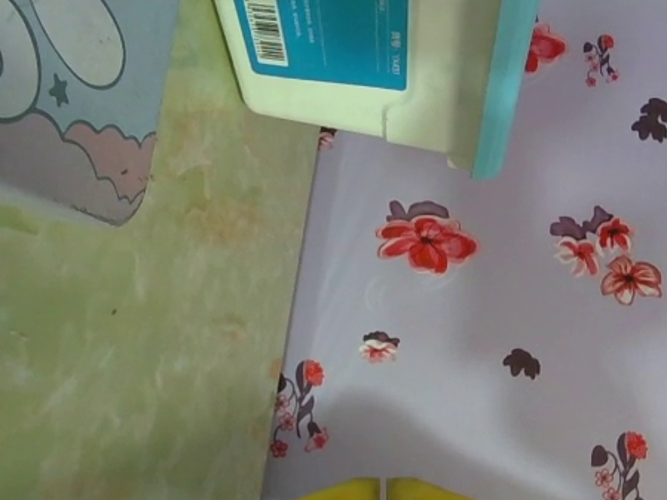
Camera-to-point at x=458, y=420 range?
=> 65.1cm.
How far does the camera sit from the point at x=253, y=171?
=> 46.5cm.
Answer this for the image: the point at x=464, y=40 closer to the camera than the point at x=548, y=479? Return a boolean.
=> True
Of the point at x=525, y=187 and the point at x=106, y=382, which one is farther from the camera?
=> The point at x=525, y=187.
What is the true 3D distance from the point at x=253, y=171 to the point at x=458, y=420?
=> 37.7cm.
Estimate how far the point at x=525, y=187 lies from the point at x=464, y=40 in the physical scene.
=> 41.2cm.
